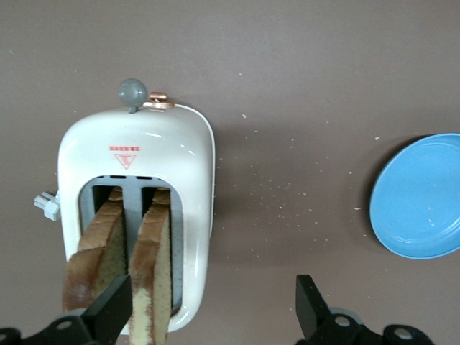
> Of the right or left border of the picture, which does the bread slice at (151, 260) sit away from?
right
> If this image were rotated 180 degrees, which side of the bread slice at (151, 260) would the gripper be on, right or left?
left
